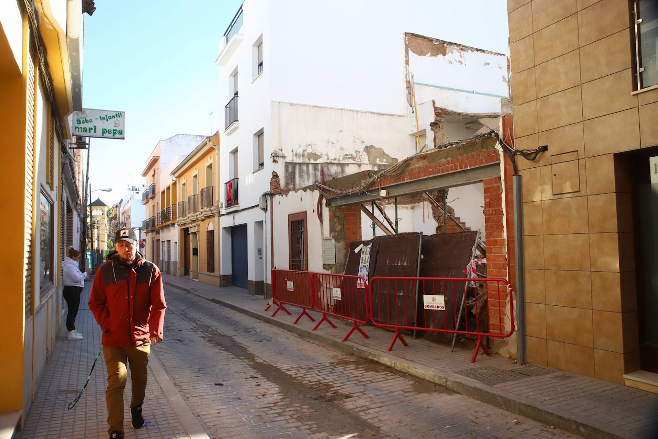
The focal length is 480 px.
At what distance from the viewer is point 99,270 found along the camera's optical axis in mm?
4121

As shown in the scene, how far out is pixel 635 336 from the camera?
5.01m

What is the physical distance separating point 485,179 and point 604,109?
73.1 inches

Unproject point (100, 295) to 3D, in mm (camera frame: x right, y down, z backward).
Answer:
(-1961, 657, -4094)

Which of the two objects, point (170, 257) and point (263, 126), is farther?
point (170, 257)

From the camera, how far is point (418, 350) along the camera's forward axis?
701 cm

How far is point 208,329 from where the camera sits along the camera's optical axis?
10.2 m

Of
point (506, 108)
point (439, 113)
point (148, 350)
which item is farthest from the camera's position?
point (506, 108)

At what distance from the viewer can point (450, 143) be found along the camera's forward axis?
743 cm

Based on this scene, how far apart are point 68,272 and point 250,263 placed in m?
8.61

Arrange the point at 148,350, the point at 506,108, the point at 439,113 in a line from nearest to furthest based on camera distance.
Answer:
the point at 148,350 < the point at 439,113 < the point at 506,108

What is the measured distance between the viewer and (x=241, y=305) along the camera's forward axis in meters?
13.6

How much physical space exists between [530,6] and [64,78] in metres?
6.02

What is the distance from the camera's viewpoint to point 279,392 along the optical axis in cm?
548

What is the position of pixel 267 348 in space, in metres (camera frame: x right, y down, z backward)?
(-1.04, 2.18, -8.08)

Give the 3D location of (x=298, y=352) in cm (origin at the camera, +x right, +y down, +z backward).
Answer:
(-49, 214, -765)

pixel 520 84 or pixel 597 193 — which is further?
pixel 520 84

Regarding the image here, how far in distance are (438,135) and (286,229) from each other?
5706 mm

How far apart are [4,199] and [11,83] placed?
1047 mm

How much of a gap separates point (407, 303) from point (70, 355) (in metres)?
5.35

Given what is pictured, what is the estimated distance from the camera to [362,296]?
8.59m

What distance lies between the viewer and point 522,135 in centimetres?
602

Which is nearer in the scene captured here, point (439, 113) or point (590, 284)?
point (590, 284)
